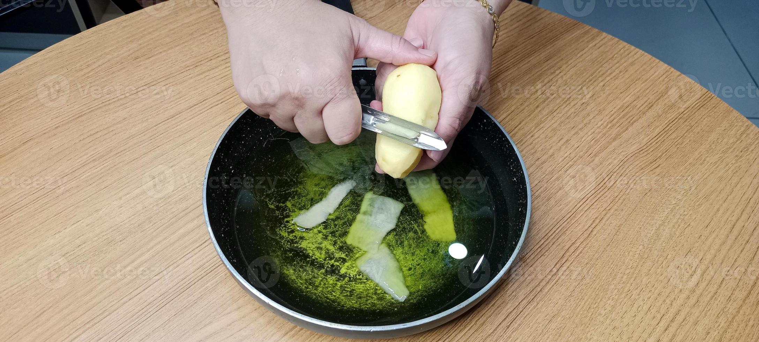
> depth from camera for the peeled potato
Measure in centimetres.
It's about 47.8 centimeters away.
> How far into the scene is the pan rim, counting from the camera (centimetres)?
Looks like 39.0 centimeters.
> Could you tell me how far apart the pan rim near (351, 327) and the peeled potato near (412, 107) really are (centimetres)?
Approximately 19.8 centimeters.
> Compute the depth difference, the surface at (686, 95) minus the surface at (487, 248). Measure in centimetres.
Close to 11.6 centimeters.
